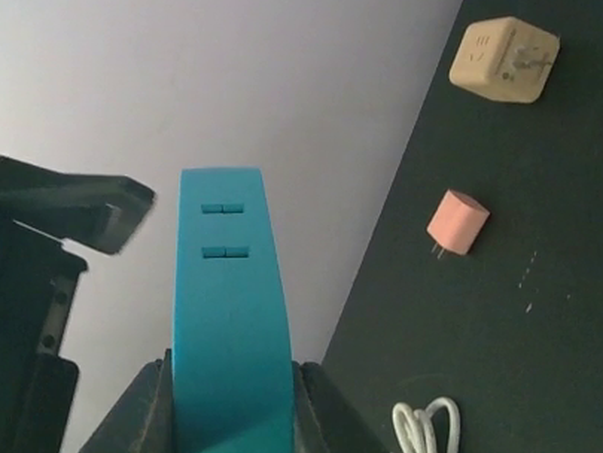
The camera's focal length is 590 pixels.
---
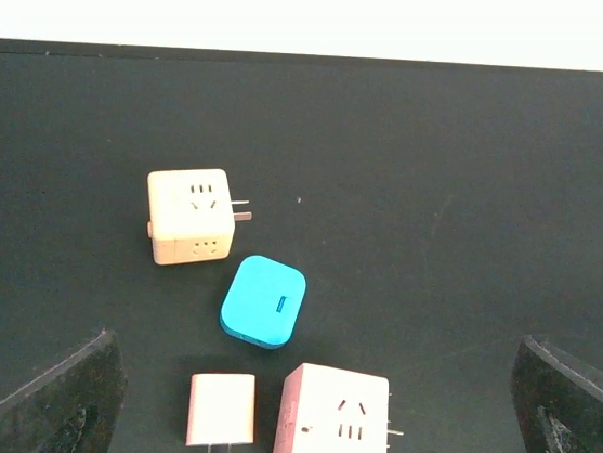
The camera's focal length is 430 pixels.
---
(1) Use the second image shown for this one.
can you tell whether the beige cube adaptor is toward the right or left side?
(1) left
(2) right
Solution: 1
